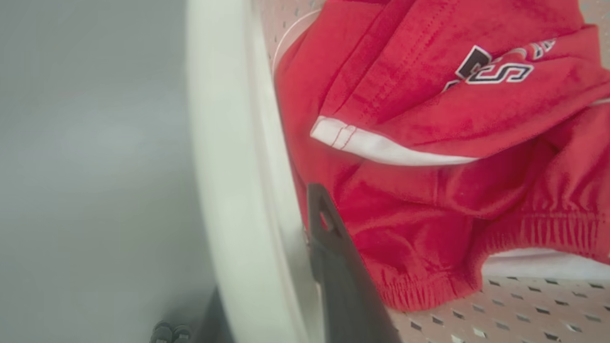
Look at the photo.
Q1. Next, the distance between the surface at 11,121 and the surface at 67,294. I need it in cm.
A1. 19.8 cm

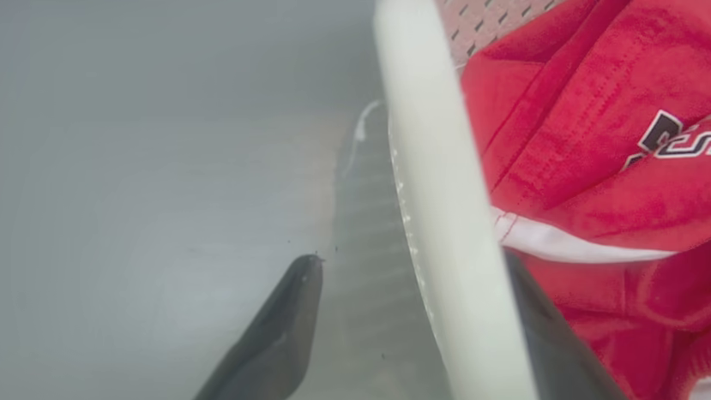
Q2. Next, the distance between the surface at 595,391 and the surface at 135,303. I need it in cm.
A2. 20.1 cm

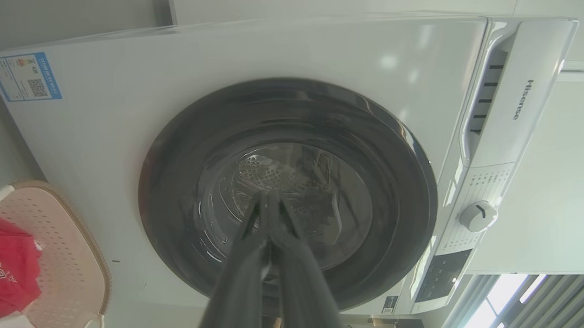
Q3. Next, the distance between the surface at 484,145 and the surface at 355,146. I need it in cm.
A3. 20.9 cm

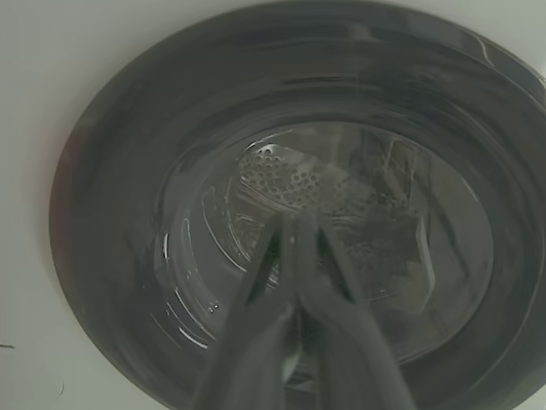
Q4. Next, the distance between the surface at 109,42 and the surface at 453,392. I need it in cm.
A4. 43.3 cm

